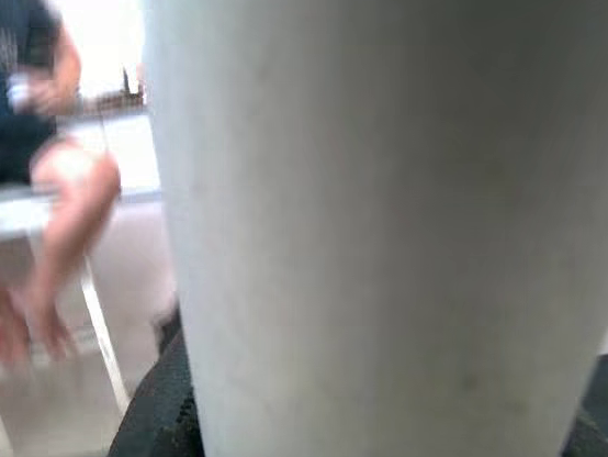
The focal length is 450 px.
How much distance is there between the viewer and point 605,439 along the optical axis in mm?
67

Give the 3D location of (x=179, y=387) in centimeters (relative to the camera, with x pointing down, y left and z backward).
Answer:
(2.5, 2.0, -6.9)

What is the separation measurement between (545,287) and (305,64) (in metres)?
0.04

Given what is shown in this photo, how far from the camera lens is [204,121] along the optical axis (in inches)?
1.96

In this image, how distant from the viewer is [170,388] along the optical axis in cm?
6.9

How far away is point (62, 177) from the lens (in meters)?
0.92

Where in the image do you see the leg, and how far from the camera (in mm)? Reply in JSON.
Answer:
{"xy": [382, 226], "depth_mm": 48}

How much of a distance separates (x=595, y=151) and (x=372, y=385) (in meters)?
0.04

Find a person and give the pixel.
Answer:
(19, 140)

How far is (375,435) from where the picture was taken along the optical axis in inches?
2.29

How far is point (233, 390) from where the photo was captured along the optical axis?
0.06m

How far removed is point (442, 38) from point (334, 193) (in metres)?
0.02

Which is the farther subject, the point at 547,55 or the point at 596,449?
the point at 596,449

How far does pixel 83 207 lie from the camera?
0.89 meters

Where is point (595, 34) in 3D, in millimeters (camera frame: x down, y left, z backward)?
(-17, -26, -40)

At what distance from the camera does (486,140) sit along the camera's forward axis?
0.144ft
